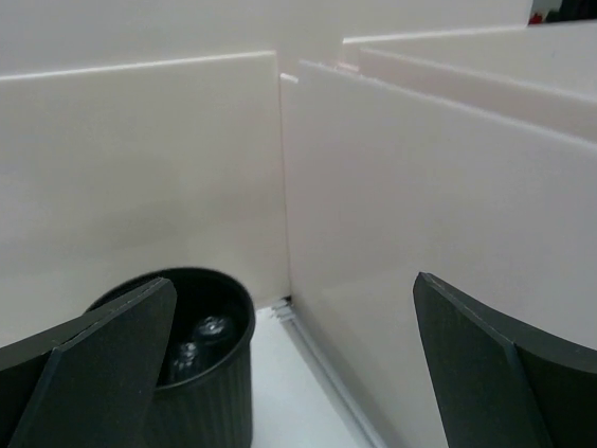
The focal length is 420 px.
The surface at (259, 283) — depth?
Answer:
about 97.1 cm
What depth would a depth sensor at the camera report for the surface at (482, 267)?
Answer:
about 43.5 cm
If I drew a straight line from the surface at (93, 366) to the surface at (518, 336), how long would it be?
Answer:
about 9.4 cm
which one closer to camera, the surface at (518, 336) or the surface at (488, 194)?
Answer:
the surface at (518, 336)
